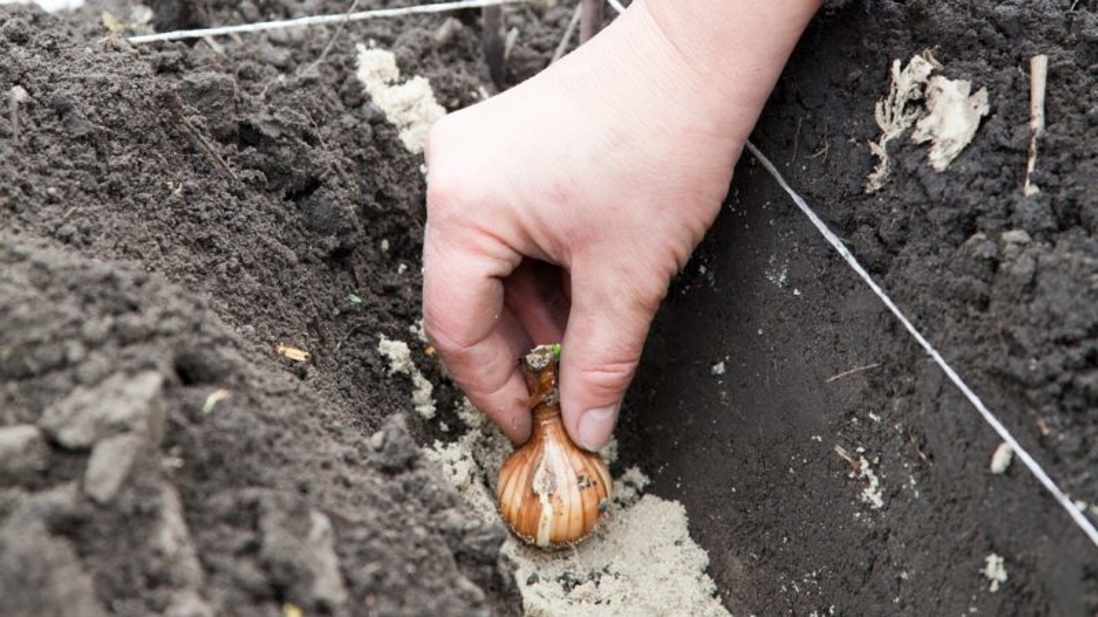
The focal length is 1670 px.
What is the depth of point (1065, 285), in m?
0.464
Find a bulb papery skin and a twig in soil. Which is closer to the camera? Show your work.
Bulb papery skin: pixel (552, 476), depth ≈ 55.4 cm
Twig in soil: pixel (1035, 115), depth ≈ 49.9 cm
Comparison: 49.9 < 55.4
Closer: twig in soil
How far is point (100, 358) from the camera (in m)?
0.430
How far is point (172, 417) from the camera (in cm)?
43.0
